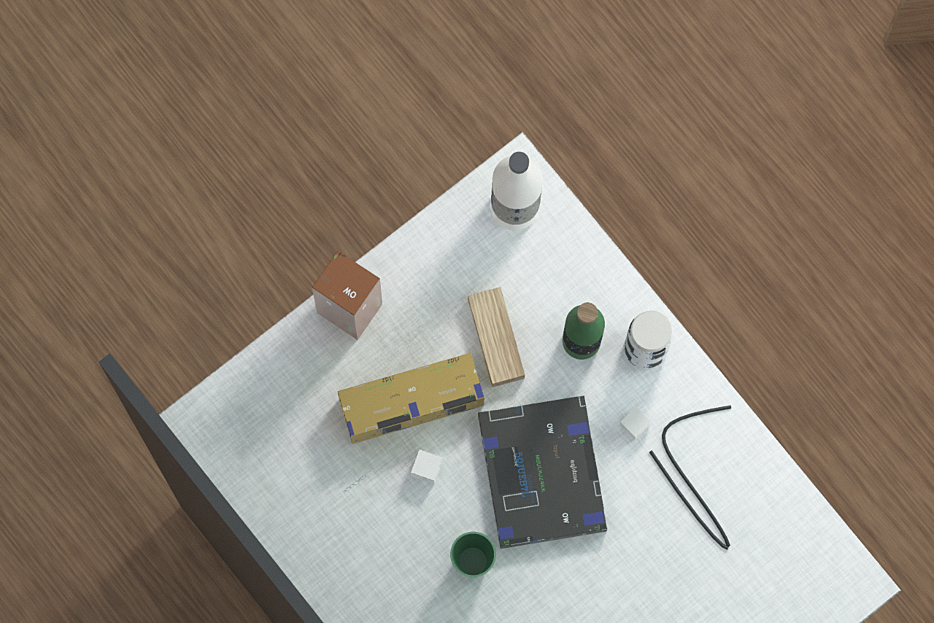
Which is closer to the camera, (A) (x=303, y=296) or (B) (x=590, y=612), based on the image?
(B) (x=590, y=612)

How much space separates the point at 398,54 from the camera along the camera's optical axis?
631.6cm

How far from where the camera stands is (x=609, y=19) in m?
6.331

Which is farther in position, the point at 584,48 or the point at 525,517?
the point at 584,48

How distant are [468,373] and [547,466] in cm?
18.7

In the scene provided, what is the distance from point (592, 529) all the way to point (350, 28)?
1.485 meters

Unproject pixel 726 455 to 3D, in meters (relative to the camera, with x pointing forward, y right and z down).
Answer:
(5.235, 0.398, 0.221)

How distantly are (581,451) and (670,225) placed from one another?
113.3cm

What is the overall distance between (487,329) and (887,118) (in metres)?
1.353

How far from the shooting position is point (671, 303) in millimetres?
6229

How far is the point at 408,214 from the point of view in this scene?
6258mm

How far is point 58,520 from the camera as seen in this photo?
20.167ft

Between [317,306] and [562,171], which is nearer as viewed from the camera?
[317,306]

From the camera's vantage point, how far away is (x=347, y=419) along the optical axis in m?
5.169

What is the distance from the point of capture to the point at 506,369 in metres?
5.224

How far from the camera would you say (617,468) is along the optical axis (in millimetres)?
5230

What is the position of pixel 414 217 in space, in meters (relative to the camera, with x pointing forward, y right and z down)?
(5.303, -0.082, -0.146)

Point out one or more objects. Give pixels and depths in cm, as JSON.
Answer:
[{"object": "box", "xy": [542, 472], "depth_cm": 519.8}, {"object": "cube", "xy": [635, 424], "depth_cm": 521.0}]
